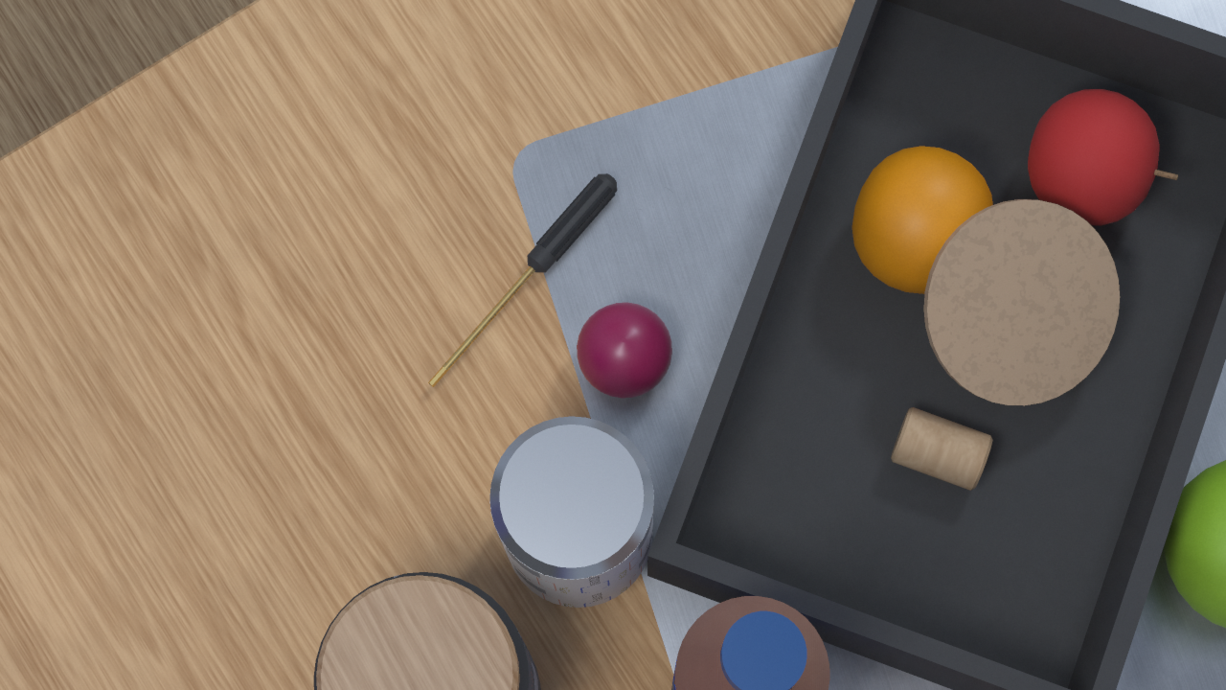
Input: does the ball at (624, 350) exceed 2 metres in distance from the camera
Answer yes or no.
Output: No
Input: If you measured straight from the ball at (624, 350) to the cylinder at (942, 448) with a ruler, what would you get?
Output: Around 0.146 metres
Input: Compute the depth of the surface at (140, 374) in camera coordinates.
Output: Around 1.135 metres
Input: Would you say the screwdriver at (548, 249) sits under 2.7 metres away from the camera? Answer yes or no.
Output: Yes
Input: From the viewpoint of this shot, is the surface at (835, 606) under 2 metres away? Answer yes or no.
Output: Yes
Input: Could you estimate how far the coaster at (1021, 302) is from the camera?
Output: Around 1.086 metres
